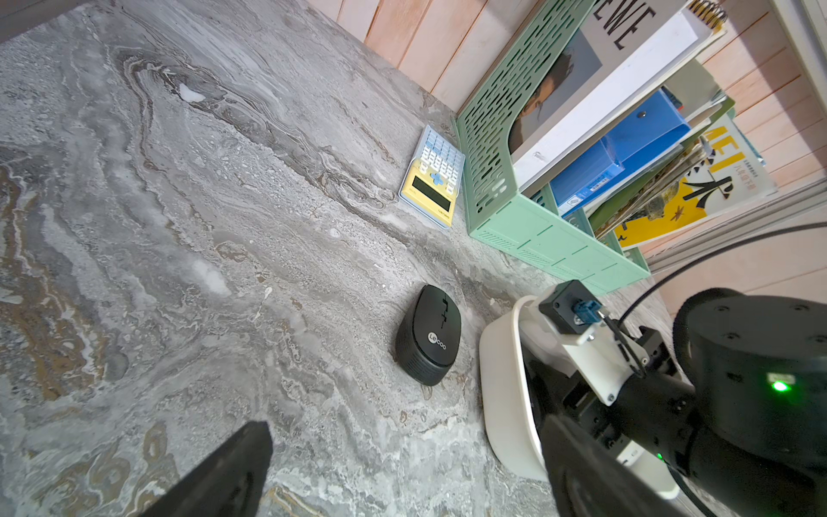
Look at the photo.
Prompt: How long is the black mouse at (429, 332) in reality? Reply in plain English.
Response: Judging from the image, the black mouse at (429, 332) is about 8.6 cm long.

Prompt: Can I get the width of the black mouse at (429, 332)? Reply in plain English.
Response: The black mouse at (429, 332) measures 5.7 cm across.

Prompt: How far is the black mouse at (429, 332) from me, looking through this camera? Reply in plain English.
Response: The distance between the lens and the black mouse at (429, 332) is 25.7 cm.

